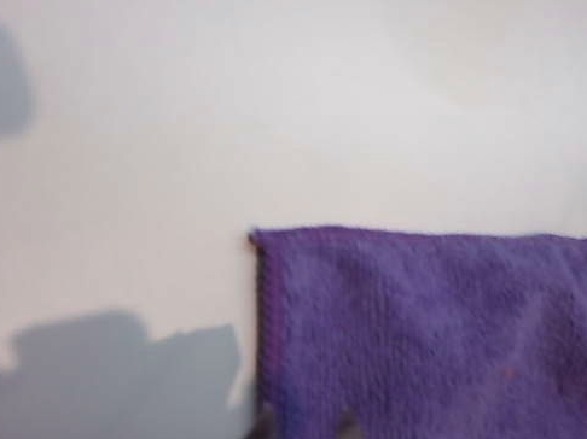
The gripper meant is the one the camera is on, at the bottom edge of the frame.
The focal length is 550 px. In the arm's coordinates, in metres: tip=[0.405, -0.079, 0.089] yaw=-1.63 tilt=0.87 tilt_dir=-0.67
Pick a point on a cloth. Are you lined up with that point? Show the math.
Cloth: pixel (536, 367)
Spot straight below the gripper: (208, 392)
Offset right in the picture ≈ 0.121 m
Offset up in the picture ≈ 0.002 m
Picture right, in the arm's axes = (cos(yaw), sin(yaw)) = (cos(-1.63), sin(-1.63)) = (-0.059, -0.998)
Picture up, in the arm's axes = (-sin(yaw), cos(yaw)) = (0.998, -0.059)
Move = offset right × picture right + offset up × picture up = 0.121 × (-0.059, -0.998) + 0.002 × (0.998, -0.059) = (-0.005, -0.121) m
Goal = tip + move = (0.405, -0.079) + (-0.005, -0.121) = (0.400, -0.200) m
Length of the move = √((-0.005)² + (-0.121)²) = 0.121 m
Lined up (within 0.02 m)? 0.121 ≥ 0.02, so no
